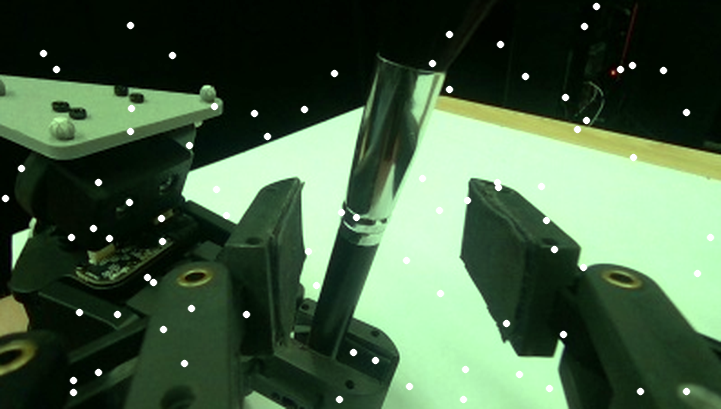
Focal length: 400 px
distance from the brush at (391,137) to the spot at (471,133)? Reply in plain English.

About 0.414 m apart.

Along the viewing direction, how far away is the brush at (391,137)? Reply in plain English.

The brush at (391,137) sits about 0.078 m away.

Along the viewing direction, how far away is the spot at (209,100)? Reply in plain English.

0.151 m.

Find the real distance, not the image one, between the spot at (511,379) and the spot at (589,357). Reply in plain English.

Just about 0.156 m.

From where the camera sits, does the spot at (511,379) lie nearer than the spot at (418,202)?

Yes

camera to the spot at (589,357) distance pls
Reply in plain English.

About 0.067 m from the camera.

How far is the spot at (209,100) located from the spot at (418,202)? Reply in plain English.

approx 0.234 m

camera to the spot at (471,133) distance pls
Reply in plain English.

Close to 0.466 m.

